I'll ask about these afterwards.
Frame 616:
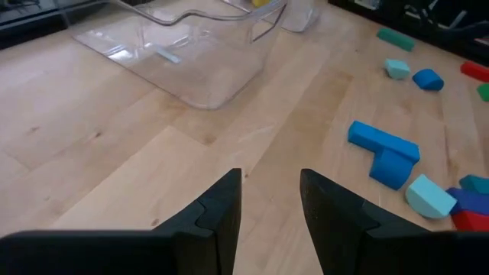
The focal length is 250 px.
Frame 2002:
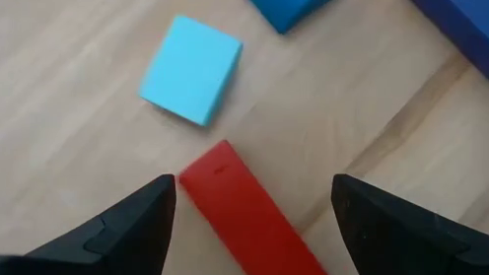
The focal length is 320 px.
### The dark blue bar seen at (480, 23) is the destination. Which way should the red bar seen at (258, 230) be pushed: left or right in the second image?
Right.

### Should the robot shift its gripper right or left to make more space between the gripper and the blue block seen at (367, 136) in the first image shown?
Left.

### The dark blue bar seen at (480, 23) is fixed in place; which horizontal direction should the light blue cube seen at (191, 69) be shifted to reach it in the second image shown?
Right.

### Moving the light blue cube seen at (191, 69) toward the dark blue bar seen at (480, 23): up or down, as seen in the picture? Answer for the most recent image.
Up.

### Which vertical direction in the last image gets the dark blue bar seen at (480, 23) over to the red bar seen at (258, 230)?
Down.

